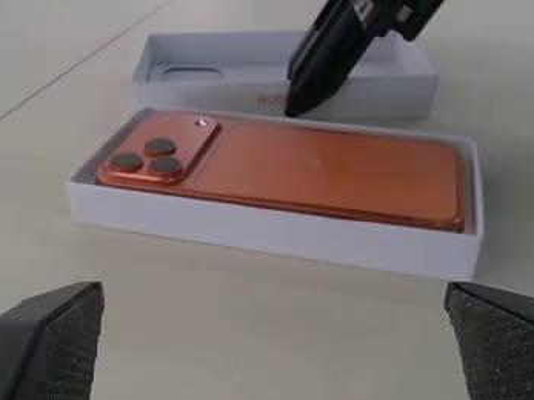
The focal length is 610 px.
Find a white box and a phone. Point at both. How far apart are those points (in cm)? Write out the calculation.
White box: pixel (422, 253), depth ≈ 23.6 cm
Phone: pixel (347, 176), depth ≈ 26.7 cm
Offset across the image ≈ 4.1 cm
Depth offset = 26.7 - 23.6 = 3.1 cm
Total distance = √(offset across the image² + depth offset²) = √(4.1² + 3.1²) = 5.1 cm
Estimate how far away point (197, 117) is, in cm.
32.0
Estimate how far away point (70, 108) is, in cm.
39.1
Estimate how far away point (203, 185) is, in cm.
26.5
